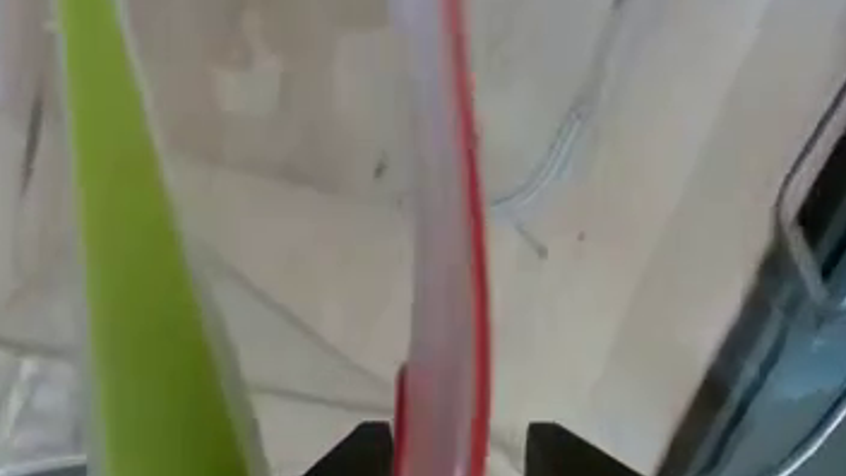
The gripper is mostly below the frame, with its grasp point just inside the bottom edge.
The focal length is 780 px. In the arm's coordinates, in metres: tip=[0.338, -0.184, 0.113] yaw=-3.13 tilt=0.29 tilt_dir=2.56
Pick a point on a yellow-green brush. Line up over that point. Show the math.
Yellow-green brush: at (135, 289)
Going straight down, the gripper lands at: (298, 193)
Offset right in the picture ≈ -0.037 m
Offset up in the picture ≈ 0.026 m (measured parallel to the ground, though from here the point appears below the landing spot)
Picture right, in the arm's axes = (cos(yaw), sin(yaw)) = (cos(-3.13), sin(-3.13)) = (-1.000, -0.012)
Picture up, in the arm's axes = (-sin(yaw), cos(yaw)) = (0.012, -1.000)
Move = offset right × picture right + offset up × picture up = -0.037 × (-1.000, -0.012) + 0.026 × (0.012, -1.000) = (0.037, -0.026) m
Target = tip + move = (0.338, -0.184) + (0.037, -0.026) = (0.375, -0.210) m
Length of the move = √(0.037² + (-0.026)²) = 0.045 m
Lined up before moving (within 0.02 m)? 0.045 ≥ 0.02, so no
